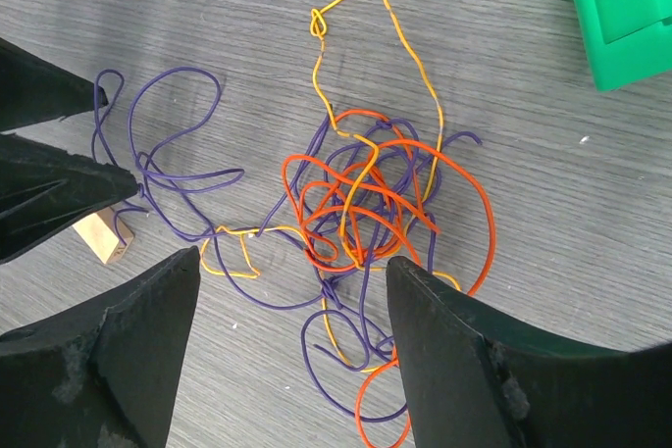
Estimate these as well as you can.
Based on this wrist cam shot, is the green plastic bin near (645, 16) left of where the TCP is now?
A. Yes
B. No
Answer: B. No
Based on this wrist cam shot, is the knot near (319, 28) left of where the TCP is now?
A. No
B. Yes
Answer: A. No
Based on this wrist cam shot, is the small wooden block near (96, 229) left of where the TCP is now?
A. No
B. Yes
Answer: B. Yes
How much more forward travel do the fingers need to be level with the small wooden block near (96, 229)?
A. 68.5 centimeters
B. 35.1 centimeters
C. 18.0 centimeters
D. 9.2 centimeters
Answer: D. 9.2 centimeters
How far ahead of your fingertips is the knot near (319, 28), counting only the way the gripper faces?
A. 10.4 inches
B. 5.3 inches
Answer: B. 5.3 inches
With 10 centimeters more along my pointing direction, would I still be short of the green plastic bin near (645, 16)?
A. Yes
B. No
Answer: B. No
